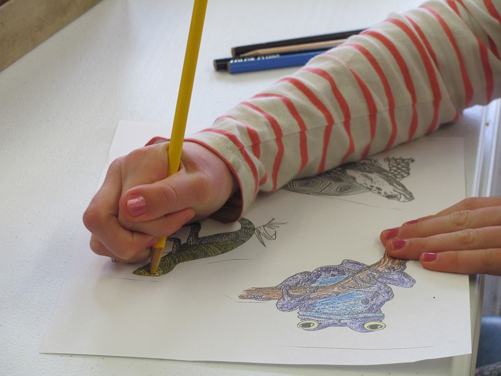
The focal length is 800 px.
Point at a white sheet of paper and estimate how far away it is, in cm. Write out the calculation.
Position in the image: (296, 247)
Endpoints: (53, 317), (465, 277)
Size in pixels = √((465 − 53)² + (317 − 277)²) = 414 px
Physical size ≈ 27.0 cm
Distance = focal length × physical size ÷ size in pixels = 800 × 27.0 ÷ 414 = 52.2 cm
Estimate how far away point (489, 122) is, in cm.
67.2
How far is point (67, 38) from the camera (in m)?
0.748
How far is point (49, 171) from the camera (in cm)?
60.8
